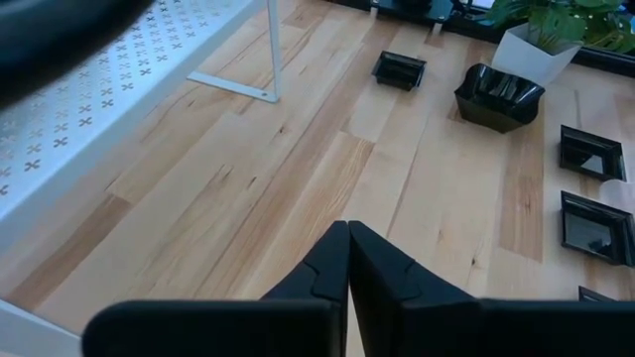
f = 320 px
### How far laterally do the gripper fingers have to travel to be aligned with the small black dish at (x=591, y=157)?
Right 28.9 cm.

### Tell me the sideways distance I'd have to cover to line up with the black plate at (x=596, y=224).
Right 25.2 cm.

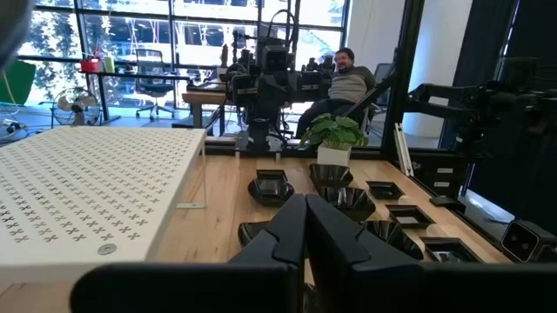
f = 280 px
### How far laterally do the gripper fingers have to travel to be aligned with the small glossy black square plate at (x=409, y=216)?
Right 21.5 cm.

